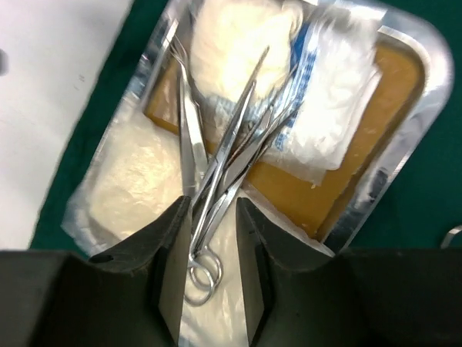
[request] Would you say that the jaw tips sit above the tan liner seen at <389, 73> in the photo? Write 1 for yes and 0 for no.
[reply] 0.
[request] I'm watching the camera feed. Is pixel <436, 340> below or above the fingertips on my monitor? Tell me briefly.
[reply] Pixel <436, 340> appears below the fingertips in the photo.
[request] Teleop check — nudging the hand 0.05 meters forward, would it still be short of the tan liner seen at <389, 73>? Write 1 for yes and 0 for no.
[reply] 1
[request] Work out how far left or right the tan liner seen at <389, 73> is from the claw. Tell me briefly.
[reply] Looks like 0.109 meters right.
